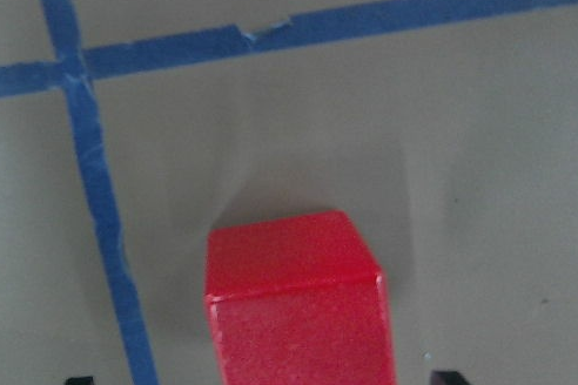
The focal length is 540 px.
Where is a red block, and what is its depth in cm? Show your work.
Position in the image: (295, 285)
Edges: (212, 332), (387, 309)
Apparent size = sqrt((387 - 212)^2 + (332 - 309)^2) = 177 px
True size ≈ 4.9 cm
Distance from the camera = focal length * true size / apparent size = 540 * 4.9 / 177 = 14.9 cm
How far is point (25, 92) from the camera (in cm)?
17.8
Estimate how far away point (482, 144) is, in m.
0.182
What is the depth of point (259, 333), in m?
0.151
